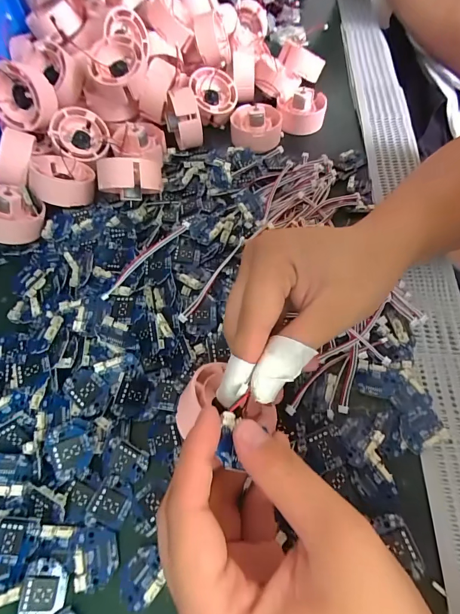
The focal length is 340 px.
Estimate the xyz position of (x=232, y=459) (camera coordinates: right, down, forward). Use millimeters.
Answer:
(1, 65, 145)

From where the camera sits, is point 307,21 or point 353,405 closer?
point 353,405

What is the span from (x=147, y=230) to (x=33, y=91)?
0.168 meters

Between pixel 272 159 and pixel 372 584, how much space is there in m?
0.322

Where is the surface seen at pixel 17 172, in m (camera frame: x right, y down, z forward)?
(-0.189, -0.119, 0.301)

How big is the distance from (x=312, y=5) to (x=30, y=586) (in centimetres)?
80.7

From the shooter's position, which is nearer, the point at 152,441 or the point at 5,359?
the point at 152,441

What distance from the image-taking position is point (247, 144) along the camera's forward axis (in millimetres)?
359

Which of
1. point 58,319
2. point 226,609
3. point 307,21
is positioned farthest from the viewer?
point 307,21

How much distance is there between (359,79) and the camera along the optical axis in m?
0.407

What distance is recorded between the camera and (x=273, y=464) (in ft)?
0.428

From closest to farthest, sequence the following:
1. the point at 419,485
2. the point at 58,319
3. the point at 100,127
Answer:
the point at 419,485, the point at 58,319, the point at 100,127

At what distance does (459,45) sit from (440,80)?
130mm

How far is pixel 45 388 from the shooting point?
224 mm

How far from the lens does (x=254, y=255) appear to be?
0.170 metres

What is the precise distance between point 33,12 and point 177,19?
0.147 m

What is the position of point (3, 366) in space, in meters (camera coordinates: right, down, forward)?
(-0.158, 0.041, 0.237)

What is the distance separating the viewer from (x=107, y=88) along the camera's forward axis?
31.8 cm

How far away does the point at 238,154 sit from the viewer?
34.2 centimetres

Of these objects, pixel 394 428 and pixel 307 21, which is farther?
pixel 307 21

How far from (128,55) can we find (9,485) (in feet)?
1.197

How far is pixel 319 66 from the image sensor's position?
0.415 meters

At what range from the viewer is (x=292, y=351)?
164 millimetres
